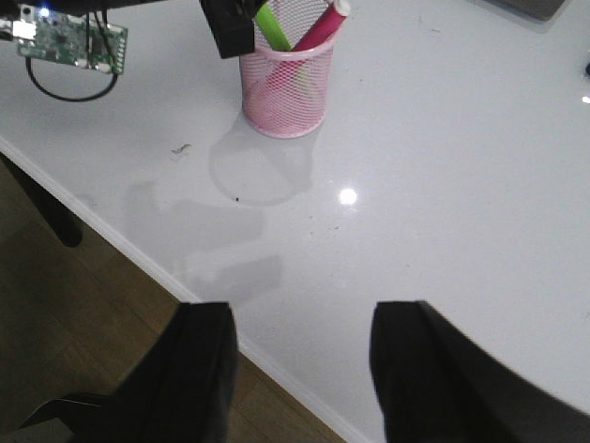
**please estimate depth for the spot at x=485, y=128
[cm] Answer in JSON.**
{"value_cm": 44.5}

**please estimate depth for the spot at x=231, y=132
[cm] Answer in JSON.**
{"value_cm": 43.1}

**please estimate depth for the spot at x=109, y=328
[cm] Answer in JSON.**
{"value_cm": 108.2}

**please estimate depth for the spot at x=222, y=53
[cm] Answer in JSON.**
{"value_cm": 28.0}

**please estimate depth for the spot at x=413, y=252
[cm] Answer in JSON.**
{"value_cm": 37.7}

